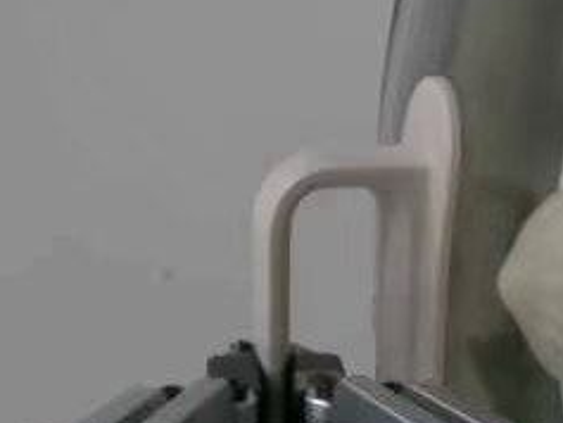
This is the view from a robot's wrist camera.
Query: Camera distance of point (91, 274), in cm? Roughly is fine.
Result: About 52 cm.
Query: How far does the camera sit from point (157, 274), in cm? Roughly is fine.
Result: About 52 cm.
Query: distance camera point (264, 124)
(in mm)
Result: About 514 mm.
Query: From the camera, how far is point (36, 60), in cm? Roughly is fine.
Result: About 49 cm.
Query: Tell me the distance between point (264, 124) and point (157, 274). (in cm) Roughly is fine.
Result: About 12 cm.
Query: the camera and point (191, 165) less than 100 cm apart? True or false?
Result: True.
